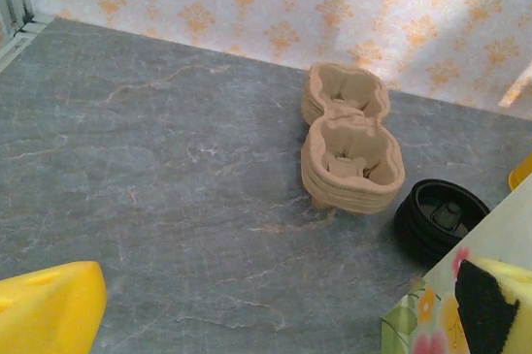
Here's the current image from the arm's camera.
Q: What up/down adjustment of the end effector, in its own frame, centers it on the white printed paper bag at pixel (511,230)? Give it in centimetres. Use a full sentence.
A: The up/down move of the end effector in its own frame that lines it up with the white printed paper bag at pixel (511,230) is 6.8 centimetres down.
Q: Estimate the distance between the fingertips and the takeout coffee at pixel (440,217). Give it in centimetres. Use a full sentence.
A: The straight-line distance between the gripper tips and the takeout coffee at pixel (440,217) is 37.2 centimetres.
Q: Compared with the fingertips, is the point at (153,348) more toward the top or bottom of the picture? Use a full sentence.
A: The point at (153,348) is closer to the bottom edge than the fingertips.
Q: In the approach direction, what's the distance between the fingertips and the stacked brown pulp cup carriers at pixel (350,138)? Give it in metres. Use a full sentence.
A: The fingertips would draw even with the stacked brown pulp cup carriers at pixel (350,138) after a forward move of 0.337 metres.
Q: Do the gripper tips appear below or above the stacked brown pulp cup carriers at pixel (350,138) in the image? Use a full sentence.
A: In the image, the gripper tips are below the stacked brown pulp cup carriers at pixel (350,138).
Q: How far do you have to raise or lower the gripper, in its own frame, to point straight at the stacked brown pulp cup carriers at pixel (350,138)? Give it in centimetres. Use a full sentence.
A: For the arm to point straight at the stacked brown pulp cup carriers at pixel (350,138), its up/down shift in gripper coordinates is 12.3 centimetres down.
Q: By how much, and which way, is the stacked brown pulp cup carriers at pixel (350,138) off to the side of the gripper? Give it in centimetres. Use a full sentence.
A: The lateral offset of the stacked brown pulp cup carriers at pixel (350,138) from the gripper fingertips is 8.5 centimetres right.
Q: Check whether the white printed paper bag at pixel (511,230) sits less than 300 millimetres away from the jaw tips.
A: Yep
